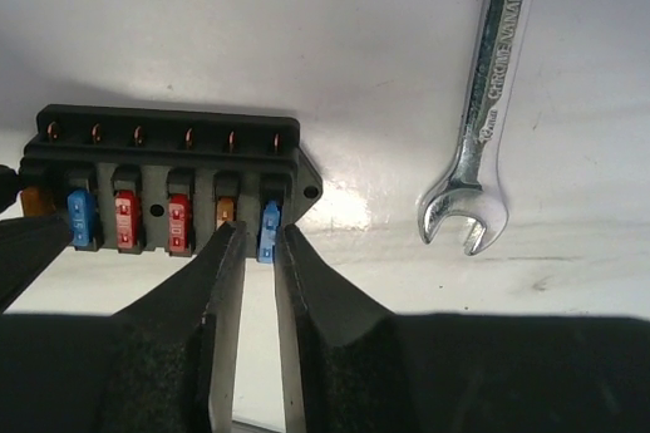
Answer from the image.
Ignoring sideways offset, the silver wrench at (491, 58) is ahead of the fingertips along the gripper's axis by 54 millimetres.
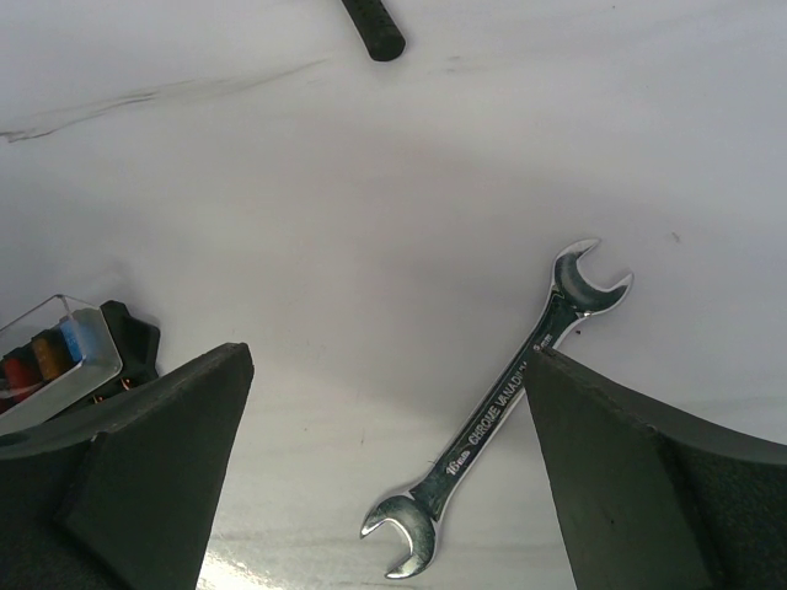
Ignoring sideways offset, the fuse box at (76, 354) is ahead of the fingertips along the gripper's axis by 33 millimetres.
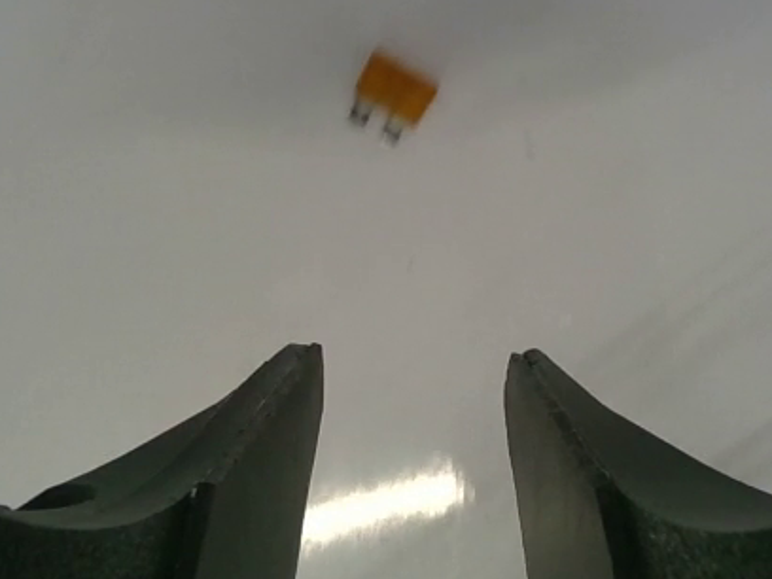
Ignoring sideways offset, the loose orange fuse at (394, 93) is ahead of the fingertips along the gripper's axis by 74 millimetres.
